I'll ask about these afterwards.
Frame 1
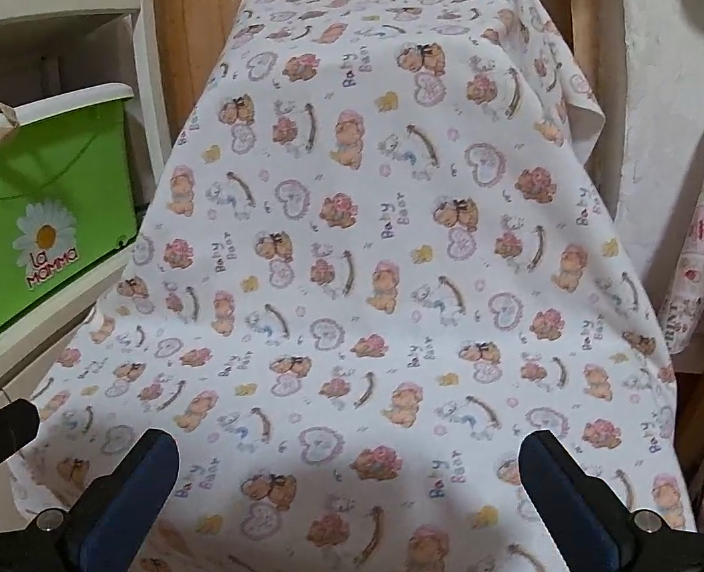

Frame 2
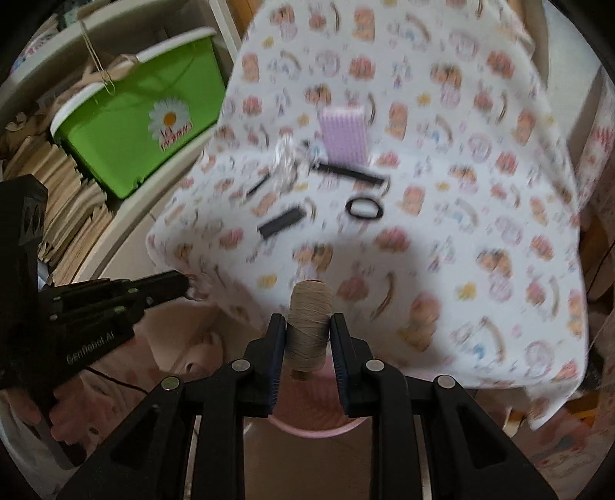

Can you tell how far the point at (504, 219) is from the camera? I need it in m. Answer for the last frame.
Maybe 0.177m.
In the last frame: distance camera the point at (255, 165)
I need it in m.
About 0.340m.
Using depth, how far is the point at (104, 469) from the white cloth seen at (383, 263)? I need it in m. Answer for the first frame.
About 0.285m.
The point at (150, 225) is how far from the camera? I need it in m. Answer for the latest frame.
Roughly 0.419m from the viewpoint.
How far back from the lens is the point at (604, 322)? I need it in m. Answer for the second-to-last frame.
It's 0.328m away.
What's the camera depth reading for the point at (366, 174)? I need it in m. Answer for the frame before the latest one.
It's about 0.329m away.
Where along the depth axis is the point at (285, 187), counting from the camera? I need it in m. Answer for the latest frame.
0.284m from the camera.
